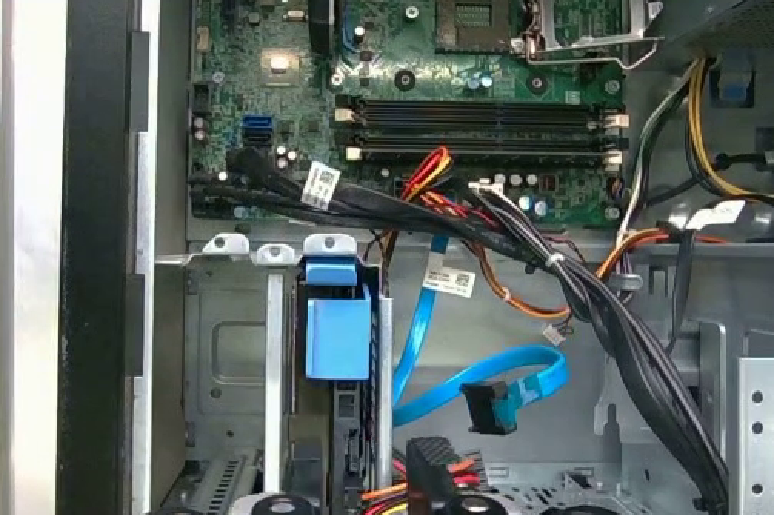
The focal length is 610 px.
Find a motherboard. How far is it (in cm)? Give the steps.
Pixel: (368, 36)
Edges: (194, 29), (594, 42)
Apparent span = sqrt((594 - 194)**2 + (42 - 29)**2) = 400 px
Actual span ~ 21.9 cm
Depth = focal length * actual span / apparent span = 610 * 21.9 / 400 = 33.4 cm
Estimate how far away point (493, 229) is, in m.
0.290
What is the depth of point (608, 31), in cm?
34.4
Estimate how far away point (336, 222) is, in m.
0.280
